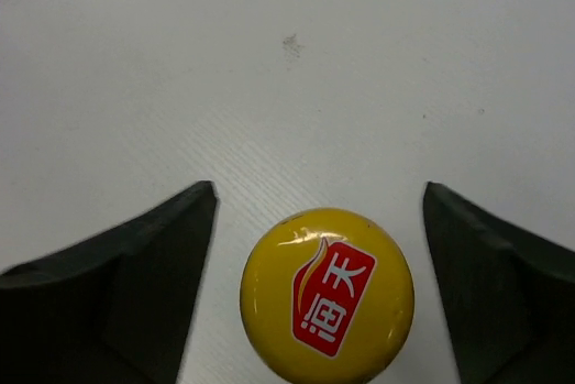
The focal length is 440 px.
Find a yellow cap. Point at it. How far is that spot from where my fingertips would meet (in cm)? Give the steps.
Where the fingertips would meet: at (316, 191), depth ≈ 14.9 cm
Yellow cap: at (325, 296), depth ≈ 7.9 cm
Ahead = object depth - fingertip depth = 7.9 - 14.9 = -7.0 cm
Right of the fingertips ≈ 0.2 cm
Down from the fingertips ≈ 0.9 cm
Straight-line distance = √(ahead² + right² + down²) = √((-7.0)² + 0.2² + 0.9²) = 7.1 cm
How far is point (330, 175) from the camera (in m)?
0.280
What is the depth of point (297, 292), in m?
0.079
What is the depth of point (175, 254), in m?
0.111
